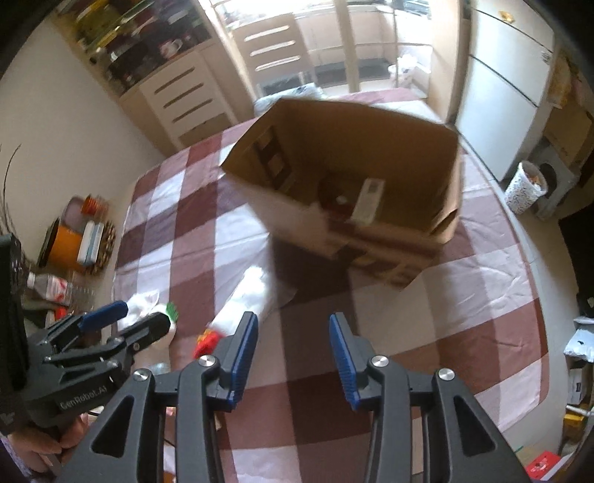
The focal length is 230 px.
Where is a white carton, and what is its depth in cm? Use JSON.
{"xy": [369, 200], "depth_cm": 29.3}
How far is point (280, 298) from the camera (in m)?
0.315
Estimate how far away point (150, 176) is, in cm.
53.4
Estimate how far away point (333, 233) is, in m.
0.197
